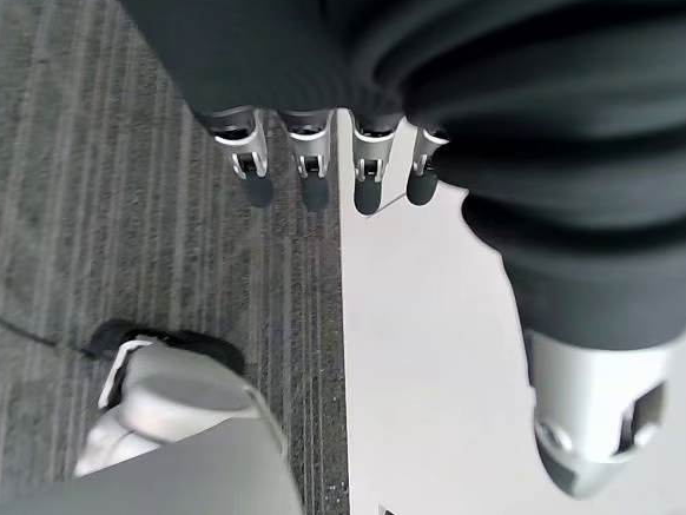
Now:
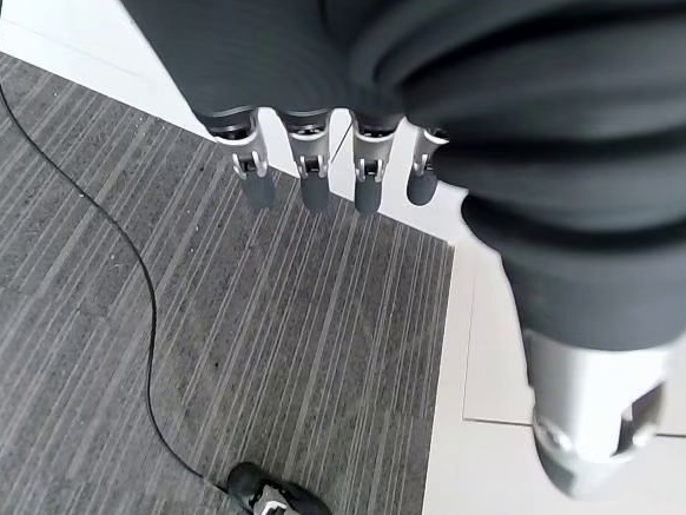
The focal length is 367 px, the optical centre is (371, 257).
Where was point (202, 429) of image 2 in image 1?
[37, 296]
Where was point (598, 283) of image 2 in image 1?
on the gripper
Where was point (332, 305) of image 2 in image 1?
[186, 129]
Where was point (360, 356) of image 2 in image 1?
[238, 186]
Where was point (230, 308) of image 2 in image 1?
[30, 144]
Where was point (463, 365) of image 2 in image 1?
hidden
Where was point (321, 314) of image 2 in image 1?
[171, 140]
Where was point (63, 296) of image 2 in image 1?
out of view
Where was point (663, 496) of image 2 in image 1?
hidden
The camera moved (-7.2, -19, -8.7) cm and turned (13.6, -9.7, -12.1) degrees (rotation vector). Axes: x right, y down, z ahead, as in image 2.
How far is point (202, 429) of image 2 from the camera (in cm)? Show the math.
Same point in image 1: (37, 296)
Lens distortion: small
Without the rotation = (37, 296) rotated by (-13.6, 9.7, 12.1) degrees = (119, 317)
Shift in y = 317 - 429 = -112 px
Pixels from centre = 317 - 257 = 60 px
Depth = (focal length * move down - pixels from centre * move ahead) / shift = (367 * (-19) - 60 * (-8.7)) / (-112) = (-6973 - (-522)) / (-112) = -6451 / (-112) = 57.6 cm
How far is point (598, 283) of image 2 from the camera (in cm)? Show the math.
Same point in image 1: it moves with the camera, so can't triangulate
Depth: about 6.7 cm
